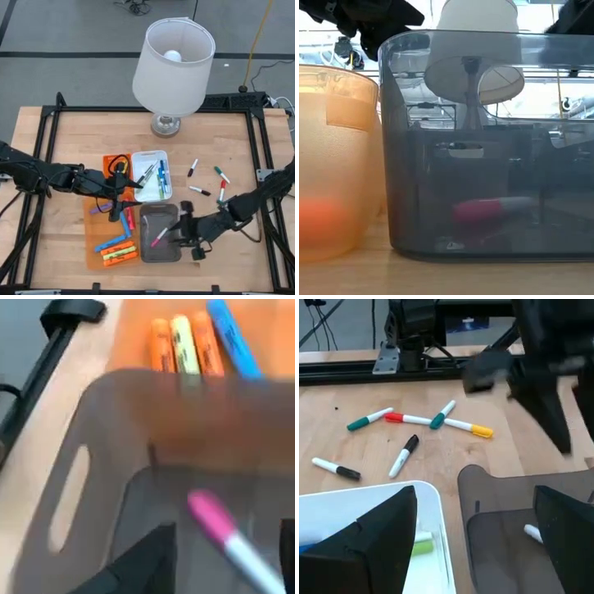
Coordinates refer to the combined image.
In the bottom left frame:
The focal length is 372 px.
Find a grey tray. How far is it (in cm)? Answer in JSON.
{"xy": [108, 413], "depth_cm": 20.3}
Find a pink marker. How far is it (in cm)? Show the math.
Position in the image: (235, 538)
Edge pixels: (231, 562), (253, 544)
Apparent span = √((253 - 231)² + (562 - 544)²) = 28 px
True span ≈ 1.7 cm
Depth = focal length · true span / apparent span = 372 · 1.7 / 28 = 22.6 cm
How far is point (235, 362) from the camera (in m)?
0.29
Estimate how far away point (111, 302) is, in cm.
35.9
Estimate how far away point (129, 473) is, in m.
0.25
